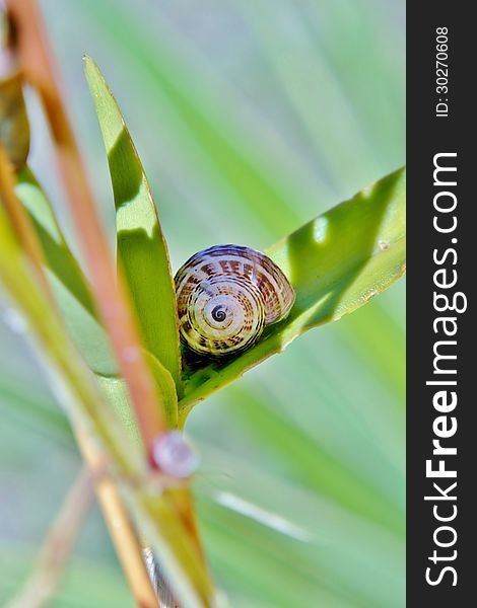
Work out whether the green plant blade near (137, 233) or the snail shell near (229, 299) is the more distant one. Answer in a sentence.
Looking at the green plant blade near (137, 233) and the snail shell near (229, 299), the one further back is the snail shell.
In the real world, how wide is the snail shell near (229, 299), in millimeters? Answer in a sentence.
Width-wise, the snail shell near (229, 299) comes in at 17 mm.
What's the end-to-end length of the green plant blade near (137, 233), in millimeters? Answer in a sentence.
From one end to the other, the green plant blade near (137, 233) is roughly 38 mm.
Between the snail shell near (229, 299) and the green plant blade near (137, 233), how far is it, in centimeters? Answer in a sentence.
In the real scene, the green plant blade near (137, 233) and the snail shell near (229, 299) are separated by 4 cm, point to point.
